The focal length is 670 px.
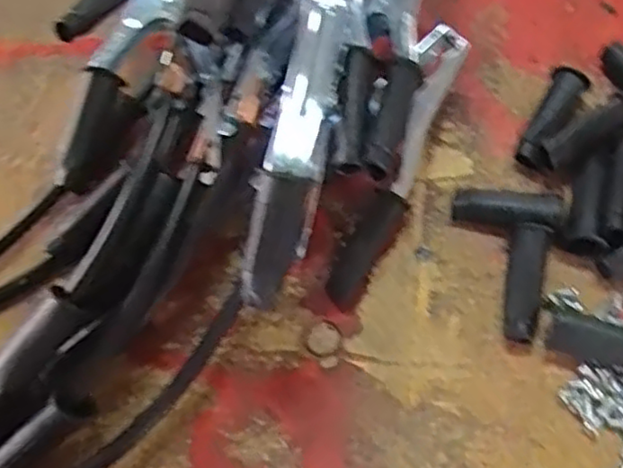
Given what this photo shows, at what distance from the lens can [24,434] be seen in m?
0.33

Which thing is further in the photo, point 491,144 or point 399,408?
point 491,144

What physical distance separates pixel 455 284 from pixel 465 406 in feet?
0.21

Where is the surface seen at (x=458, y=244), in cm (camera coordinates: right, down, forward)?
(8.2, 0.6, 36.8)

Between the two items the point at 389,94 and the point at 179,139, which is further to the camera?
the point at 179,139

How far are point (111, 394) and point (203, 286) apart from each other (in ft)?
0.23

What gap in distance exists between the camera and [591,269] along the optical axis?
35.4 centimetres

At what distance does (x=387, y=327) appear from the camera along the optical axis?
0.36 m

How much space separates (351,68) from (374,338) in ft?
0.46

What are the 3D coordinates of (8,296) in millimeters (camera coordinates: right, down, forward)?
(-158, 33, 388)

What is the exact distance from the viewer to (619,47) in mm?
380

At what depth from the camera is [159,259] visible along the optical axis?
0.34 metres

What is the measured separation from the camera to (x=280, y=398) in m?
0.35

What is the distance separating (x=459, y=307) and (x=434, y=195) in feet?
0.22

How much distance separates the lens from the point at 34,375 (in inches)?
13.17

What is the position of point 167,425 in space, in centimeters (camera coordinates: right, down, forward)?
(-7.0, 9.5, 35.5)

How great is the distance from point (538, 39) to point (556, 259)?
15.0cm

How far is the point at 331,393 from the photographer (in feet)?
1.15

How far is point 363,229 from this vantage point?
368 millimetres

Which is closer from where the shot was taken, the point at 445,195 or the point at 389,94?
the point at 389,94

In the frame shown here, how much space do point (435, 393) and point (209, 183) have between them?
0.16 metres
